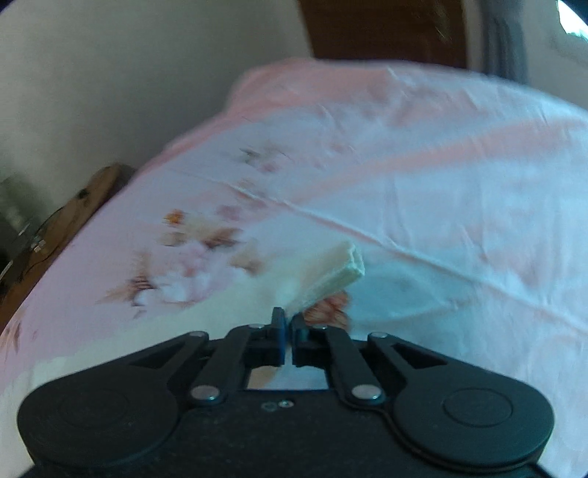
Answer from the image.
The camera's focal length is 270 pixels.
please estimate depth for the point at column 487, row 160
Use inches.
The camera is 8.5 in from the point at column 487, row 160.
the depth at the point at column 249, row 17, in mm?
Roughly 1013 mm.
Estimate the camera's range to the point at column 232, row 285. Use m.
Estimated at 0.212 m.
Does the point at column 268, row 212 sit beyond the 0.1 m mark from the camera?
Yes.
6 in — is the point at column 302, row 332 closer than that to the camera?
Yes.
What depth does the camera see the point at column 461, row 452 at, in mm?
32 mm from the camera.
